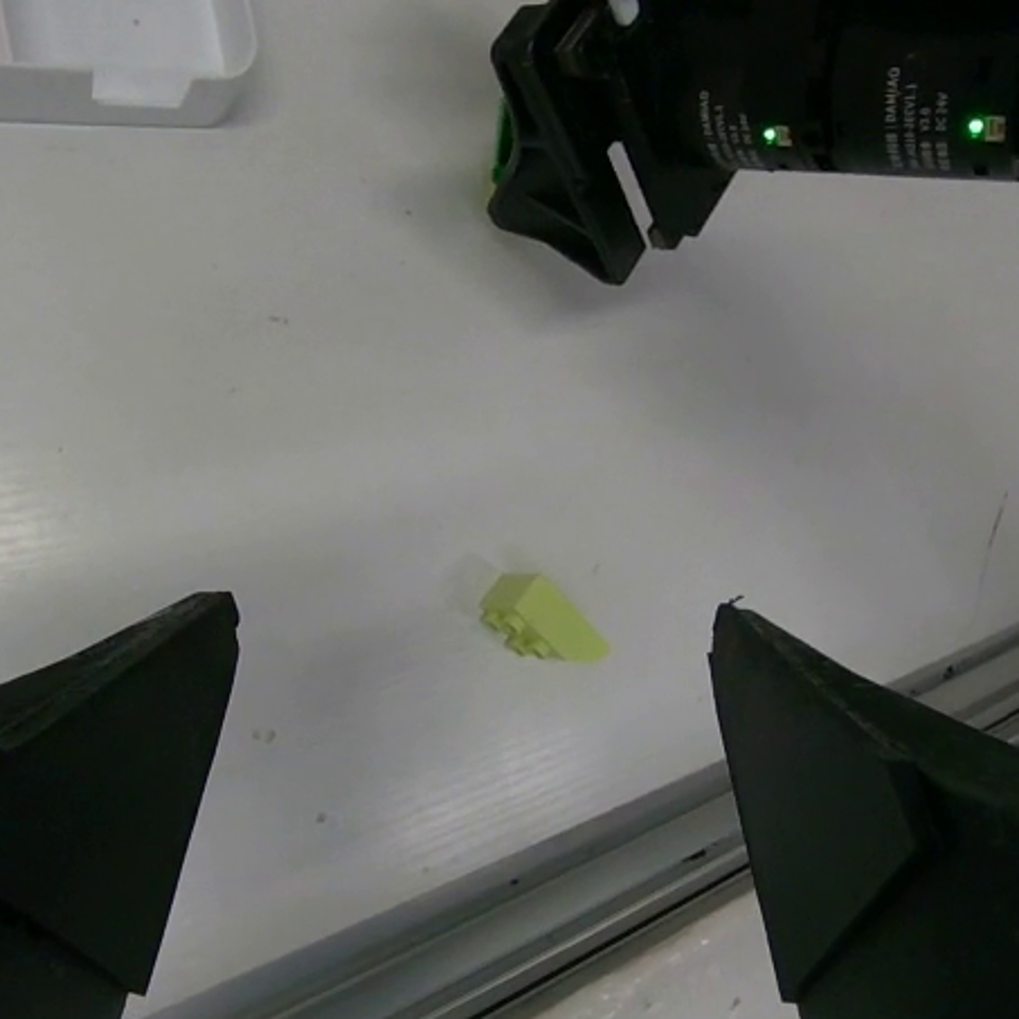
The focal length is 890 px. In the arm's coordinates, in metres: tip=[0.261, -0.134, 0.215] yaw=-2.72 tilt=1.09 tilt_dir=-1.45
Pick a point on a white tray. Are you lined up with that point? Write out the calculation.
White tray: pixel (151, 50)
Spot straight below the gripper: (216, 627)
Gap right in the picture ≈ -0.035 m
Gap up in the picture ≈ 0.214 m
Picture right, in the arm's axes = (cos(yaw), sin(yaw)) = (cos(-2.72), sin(-2.72)) = (-0.912, -0.409)
Picture up, in the arm's axes = (-sin(yaw), cos(yaw)) = (0.409, -0.912)
Move = gap right × picture right + gap up × picture up = -0.035 × (-0.912, -0.409) + 0.214 × (0.409, -0.912) = (0.119, -0.181) m
Goal = tip + move = (0.261, -0.134) + (0.119, -0.181) = (0.380, -0.315) m
Length of the move = √(0.119² + (-0.181)²) = 0.217 m
Lined up (within 0.02 m)? 0.217 ≥ 0.02, so no
